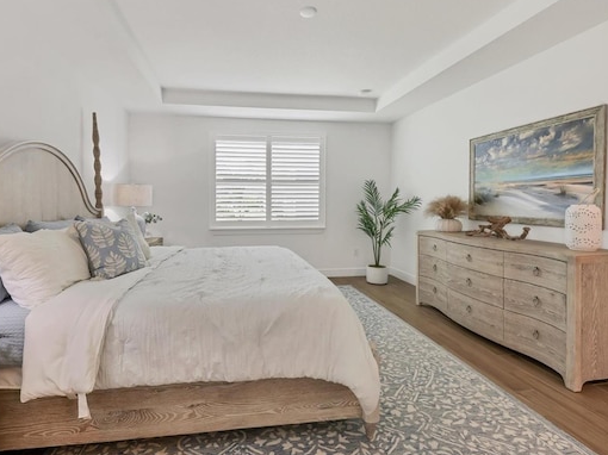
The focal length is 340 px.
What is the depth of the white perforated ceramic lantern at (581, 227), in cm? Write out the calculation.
Endpoints: (583, 203), (583, 251)
Physical size ≈ 31.9 cm
Size in the image = 251 − 203 = 48 px
Distance = focal length × physical size ÷ size in the image = 340 × 31.9 ÷ 48 = 226.0 cm
